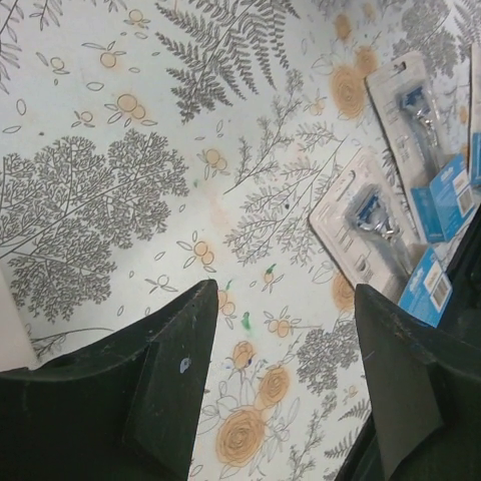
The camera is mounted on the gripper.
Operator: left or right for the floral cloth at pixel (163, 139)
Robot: Left
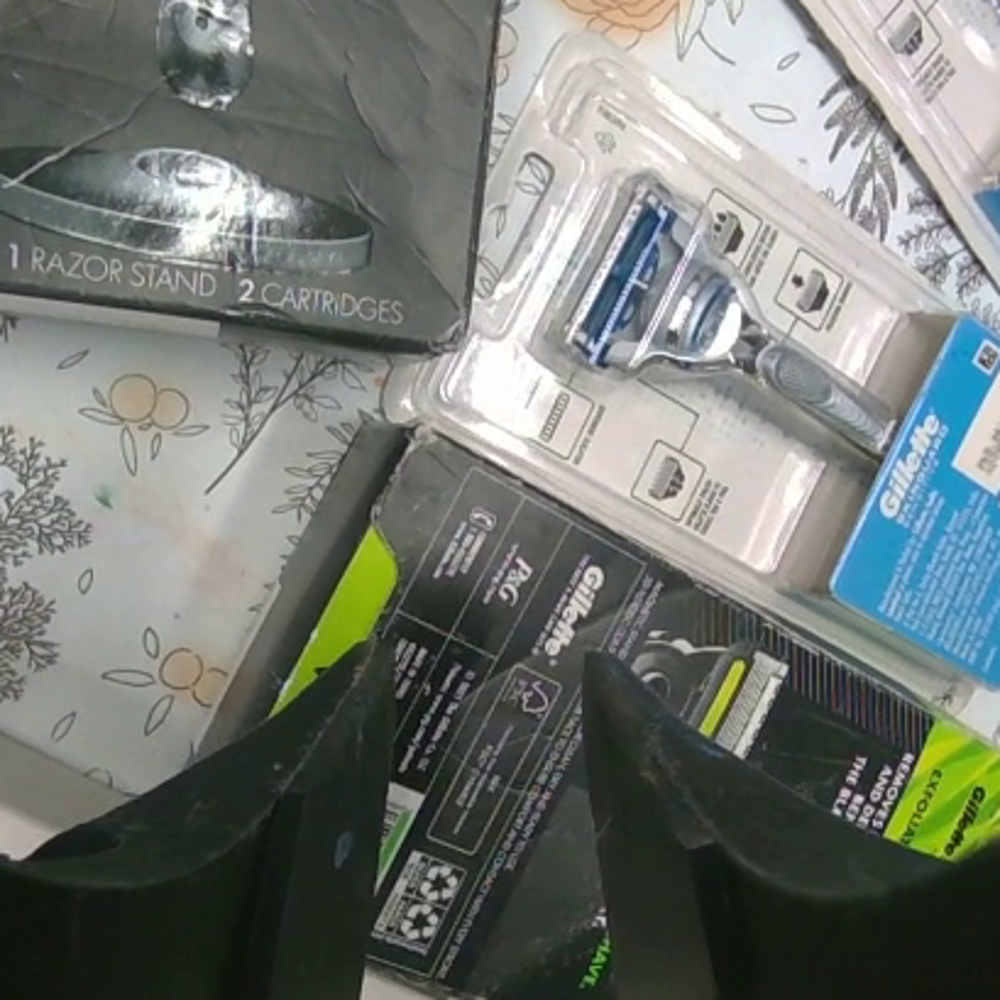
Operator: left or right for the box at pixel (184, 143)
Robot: Left
